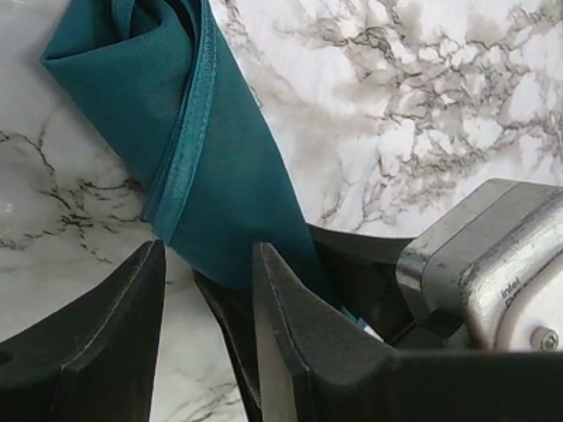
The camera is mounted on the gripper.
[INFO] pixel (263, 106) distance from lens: 0.268 metres
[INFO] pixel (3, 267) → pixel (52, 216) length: 0.026 metres
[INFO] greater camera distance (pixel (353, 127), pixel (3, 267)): pixel (353, 127)
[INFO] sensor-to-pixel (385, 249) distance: 0.226 metres
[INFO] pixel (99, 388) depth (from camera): 0.078 metres
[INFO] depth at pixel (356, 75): 0.312 metres
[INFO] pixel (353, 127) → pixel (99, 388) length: 0.269 metres
